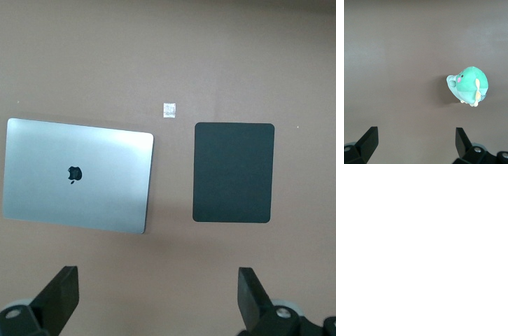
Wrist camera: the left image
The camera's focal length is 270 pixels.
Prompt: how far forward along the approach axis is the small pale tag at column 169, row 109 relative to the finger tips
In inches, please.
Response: About 16.0 inches along the axis.

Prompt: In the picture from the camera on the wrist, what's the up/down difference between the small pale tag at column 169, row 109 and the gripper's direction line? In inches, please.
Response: Move 6.0 inches up.

